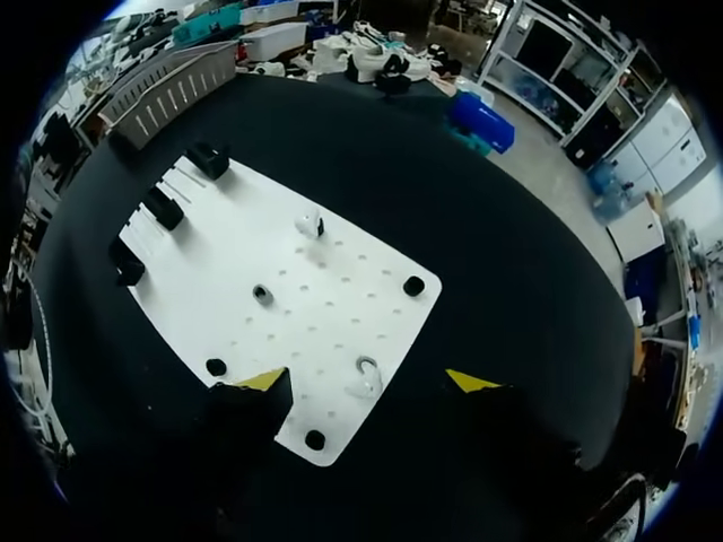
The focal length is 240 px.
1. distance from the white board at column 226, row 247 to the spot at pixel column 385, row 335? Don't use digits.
thirteen centimetres
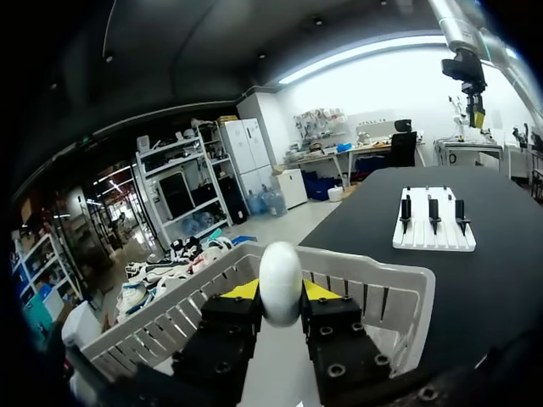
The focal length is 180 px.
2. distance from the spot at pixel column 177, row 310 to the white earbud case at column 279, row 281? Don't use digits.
nineteen centimetres
